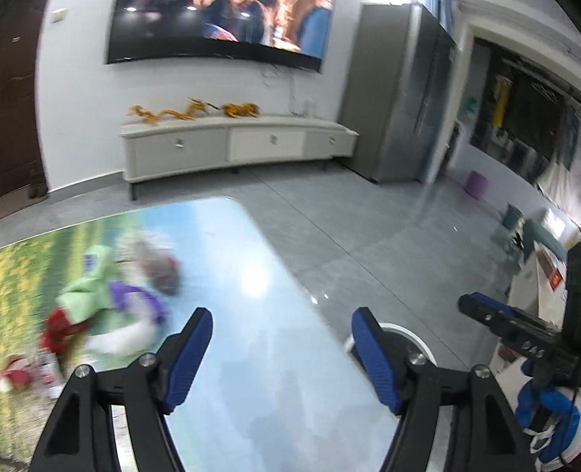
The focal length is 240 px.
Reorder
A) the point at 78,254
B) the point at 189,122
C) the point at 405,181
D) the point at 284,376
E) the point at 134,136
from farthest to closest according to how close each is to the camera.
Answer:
the point at 405,181
the point at 189,122
the point at 134,136
the point at 78,254
the point at 284,376

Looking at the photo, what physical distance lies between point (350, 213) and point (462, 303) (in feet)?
4.414

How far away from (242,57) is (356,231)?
1.324 m

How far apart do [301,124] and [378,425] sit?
1.738 metres

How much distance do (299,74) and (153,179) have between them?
135.3 centimetres

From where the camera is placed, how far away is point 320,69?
1.619 metres

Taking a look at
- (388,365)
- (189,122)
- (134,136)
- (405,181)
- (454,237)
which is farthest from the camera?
(405,181)

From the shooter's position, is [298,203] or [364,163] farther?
[364,163]

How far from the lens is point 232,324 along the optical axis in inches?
9.58

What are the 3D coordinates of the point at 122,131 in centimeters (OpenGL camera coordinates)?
(-89.7, 57.9, -100.2)

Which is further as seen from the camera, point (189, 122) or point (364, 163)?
point (364, 163)

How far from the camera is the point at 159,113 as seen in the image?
1.163 meters

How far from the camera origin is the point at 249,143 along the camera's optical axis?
4.827 feet

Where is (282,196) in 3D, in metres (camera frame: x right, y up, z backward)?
(-0.046, 0.242, -1.500)

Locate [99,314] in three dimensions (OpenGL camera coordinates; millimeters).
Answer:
(-218, -88, -204)

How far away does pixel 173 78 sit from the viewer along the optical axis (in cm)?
114.8

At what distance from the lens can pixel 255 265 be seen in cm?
32.0

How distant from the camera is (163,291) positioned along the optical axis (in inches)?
9.81

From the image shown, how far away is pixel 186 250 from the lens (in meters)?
0.317

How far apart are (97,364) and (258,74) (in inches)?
71.87

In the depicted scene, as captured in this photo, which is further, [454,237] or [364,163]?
[364,163]

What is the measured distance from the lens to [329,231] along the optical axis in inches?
50.50

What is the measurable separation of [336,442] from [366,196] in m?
1.782
